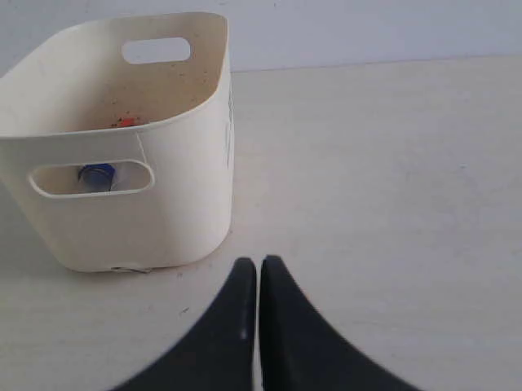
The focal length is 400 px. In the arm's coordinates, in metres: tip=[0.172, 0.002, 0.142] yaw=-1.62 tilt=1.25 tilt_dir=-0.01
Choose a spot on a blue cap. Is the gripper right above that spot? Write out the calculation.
Blue cap: at (96, 173)
Going straight down, the gripper lands: below the image
Offset right in the image ≈ -0.182 m
Offset up in the image ≈ 0.258 m
Image right, in the arm's axes = (cos(yaw), sin(yaw)) = (cos(-1.62), sin(-1.62)) = (-0.049, -0.999)
Image up, in the arm's axes = (-sin(yaw), cos(yaw)) = (0.999, -0.049)
Move = offset right × image right + offset up × image up = -0.182 × (-0.049, -0.999) + 0.258 × (0.999, -0.049) = (0.267, 0.169) m
Target = tip + move = (0.172, 0.002) + (0.267, 0.169) = (0.439, 0.171) m
Distance to move = √(0.267² + 0.169²) = 0.316 m
Lined up (within 0.02 m)? 0.316 ≥ 0.02, so no
